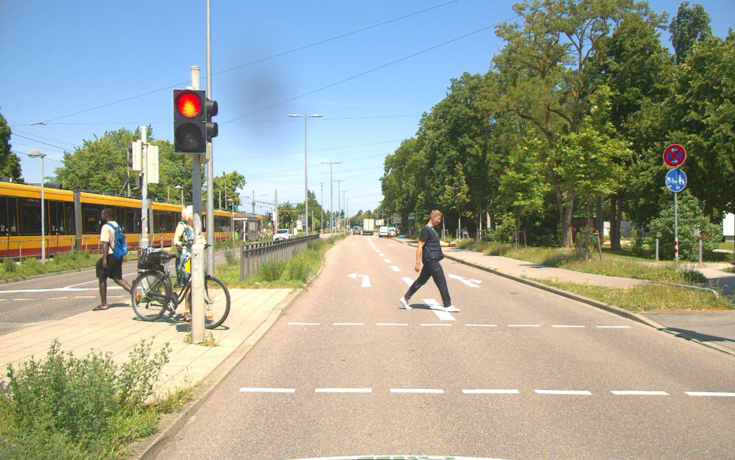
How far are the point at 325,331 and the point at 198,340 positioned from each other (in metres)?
1.99

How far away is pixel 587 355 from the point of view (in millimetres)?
7472

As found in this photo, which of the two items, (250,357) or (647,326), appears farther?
(647,326)

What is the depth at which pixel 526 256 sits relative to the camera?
27.4 m

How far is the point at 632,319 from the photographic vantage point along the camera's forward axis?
34.7 feet

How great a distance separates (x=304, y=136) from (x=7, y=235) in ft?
66.8

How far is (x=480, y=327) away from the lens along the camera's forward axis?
9.46 metres

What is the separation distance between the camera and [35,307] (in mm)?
12634

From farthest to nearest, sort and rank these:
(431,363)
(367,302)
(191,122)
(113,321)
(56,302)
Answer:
1. (56,302)
2. (367,302)
3. (113,321)
4. (191,122)
5. (431,363)

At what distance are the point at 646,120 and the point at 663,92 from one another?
4.73 meters

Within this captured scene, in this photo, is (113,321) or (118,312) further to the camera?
(118,312)

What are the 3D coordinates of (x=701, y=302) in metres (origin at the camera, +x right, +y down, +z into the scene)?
(5.85, 1.29, 11.01)

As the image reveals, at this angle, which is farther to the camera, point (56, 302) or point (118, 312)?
point (56, 302)

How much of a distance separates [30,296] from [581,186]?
55.8 ft

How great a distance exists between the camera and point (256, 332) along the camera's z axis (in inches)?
342

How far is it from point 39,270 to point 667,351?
20.4m

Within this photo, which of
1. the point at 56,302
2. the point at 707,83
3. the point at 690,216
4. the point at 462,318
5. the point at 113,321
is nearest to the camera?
the point at 113,321

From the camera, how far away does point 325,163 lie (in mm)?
71022

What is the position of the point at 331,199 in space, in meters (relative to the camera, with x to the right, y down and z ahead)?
(-4.88, -2.99, 71.20)

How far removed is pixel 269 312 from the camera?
34.3ft

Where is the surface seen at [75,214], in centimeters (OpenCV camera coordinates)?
(-1515, -55, 3146)

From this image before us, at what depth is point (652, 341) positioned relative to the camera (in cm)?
848

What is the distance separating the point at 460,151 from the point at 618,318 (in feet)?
164
